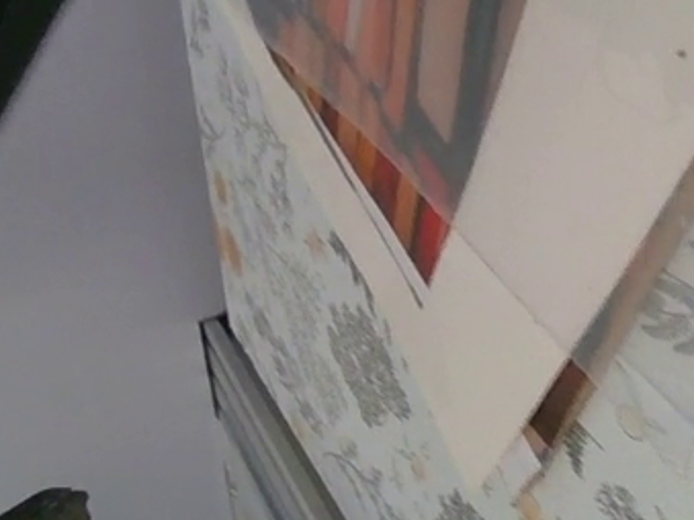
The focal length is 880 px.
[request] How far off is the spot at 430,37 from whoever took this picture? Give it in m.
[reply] 0.211 m
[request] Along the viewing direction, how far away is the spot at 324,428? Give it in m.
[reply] 0.427 m
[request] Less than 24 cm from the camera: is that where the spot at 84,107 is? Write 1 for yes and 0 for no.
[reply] 0
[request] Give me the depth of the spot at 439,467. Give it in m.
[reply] 0.300 m
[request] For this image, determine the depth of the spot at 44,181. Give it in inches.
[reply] 21.5 in
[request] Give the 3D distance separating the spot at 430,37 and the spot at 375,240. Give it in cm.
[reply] 8.5 cm
